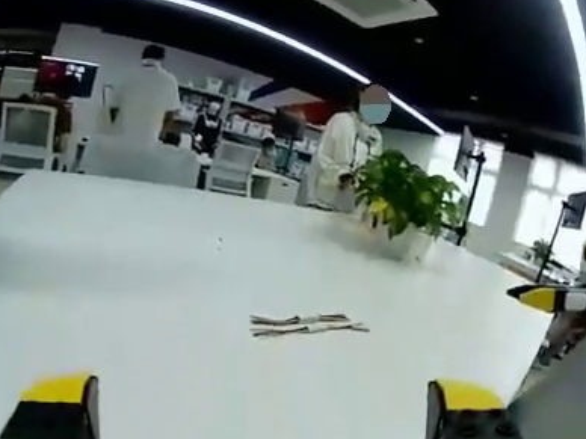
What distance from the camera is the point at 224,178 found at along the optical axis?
3178 mm

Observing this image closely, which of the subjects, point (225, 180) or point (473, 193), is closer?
point (473, 193)

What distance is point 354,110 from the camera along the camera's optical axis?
187.0 cm

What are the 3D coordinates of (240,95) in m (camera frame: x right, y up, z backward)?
(-0.997, 2.456, -5.914)

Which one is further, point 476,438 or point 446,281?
point 446,281

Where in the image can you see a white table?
(136, 297)

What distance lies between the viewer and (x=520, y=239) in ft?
14.887

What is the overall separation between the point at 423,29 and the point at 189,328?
12.171 ft

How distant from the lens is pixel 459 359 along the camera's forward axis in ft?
1.343

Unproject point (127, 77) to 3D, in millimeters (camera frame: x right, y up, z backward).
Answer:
(-1322, 1181, -2162)

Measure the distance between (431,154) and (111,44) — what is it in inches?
254.87

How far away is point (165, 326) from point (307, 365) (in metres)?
0.161

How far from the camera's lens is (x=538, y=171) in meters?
4.426

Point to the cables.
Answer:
(305, 326)

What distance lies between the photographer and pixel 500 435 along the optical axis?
6.4 cm

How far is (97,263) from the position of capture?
0.394 meters

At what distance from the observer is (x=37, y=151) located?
1717mm

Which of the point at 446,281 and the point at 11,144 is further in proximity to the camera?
the point at 11,144

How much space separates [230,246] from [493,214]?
5.832 meters
